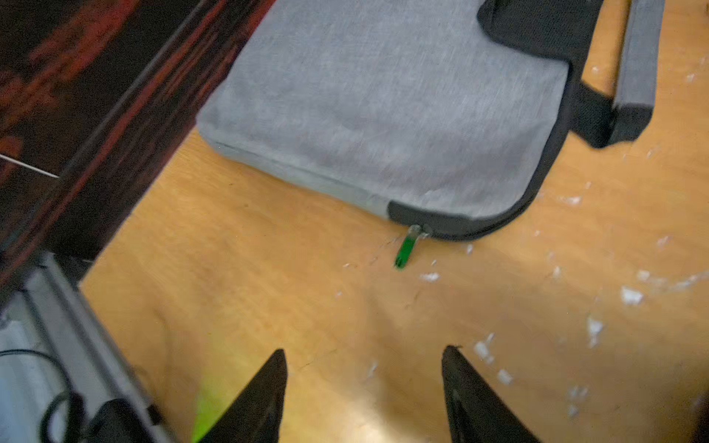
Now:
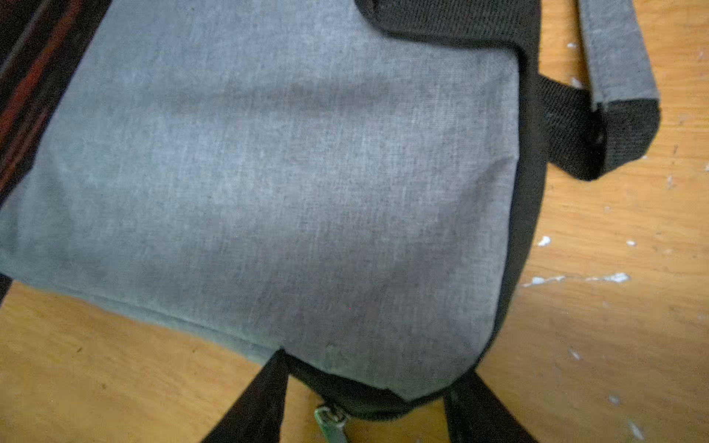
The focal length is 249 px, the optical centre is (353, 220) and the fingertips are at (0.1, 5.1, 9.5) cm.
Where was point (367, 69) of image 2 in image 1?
[476, 57]
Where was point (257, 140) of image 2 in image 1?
[397, 85]
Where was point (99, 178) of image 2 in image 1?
[278, 92]
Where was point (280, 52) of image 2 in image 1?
[422, 37]
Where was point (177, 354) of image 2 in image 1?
[297, 195]
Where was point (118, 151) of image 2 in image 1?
[295, 78]
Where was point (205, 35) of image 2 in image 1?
[369, 16]
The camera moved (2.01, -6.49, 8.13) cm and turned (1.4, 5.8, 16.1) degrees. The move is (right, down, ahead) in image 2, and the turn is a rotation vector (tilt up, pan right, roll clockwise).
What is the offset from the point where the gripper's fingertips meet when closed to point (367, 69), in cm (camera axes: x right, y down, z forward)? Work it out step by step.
Match in image 1: (476, 57)
Lens distortion: small, but non-square pixels can throw off triangulation
Estimated depth ≈ 10.9 cm
Right of the camera ≈ 0.6 cm
Down from the camera ≈ -6.2 cm
Offset = (right, down, depth) - fingertips = (0.6, -6.2, 10.9) - (0.1, 5.1, 9.5) = (0.5, -11.3, 1.4) cm
Between the fingers? no
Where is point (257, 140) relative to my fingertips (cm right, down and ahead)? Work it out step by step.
Match in image 1: (397, 85)
Lens distortion: small, but non-square pixels can throw off triangulation
Estimated depth ≈ 11.5 cm
Right of the camera ≈ -4.4 cm
Down from the camera ≈ -3.5 cm
Offset = (right, down, depth) - fingertips = (-4.4, -3.5, 11.5) - (0.1, 5.1, 9.5) = (-4.5, -8.6, 2.0) cm
Between the fingers? no
